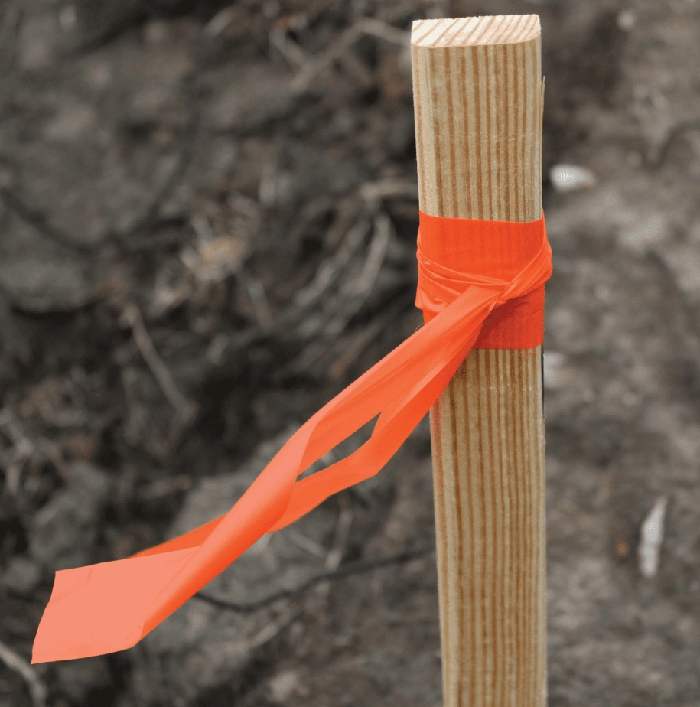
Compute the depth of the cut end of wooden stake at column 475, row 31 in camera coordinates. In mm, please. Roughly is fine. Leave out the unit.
349

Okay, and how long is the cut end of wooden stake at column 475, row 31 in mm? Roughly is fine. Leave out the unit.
38

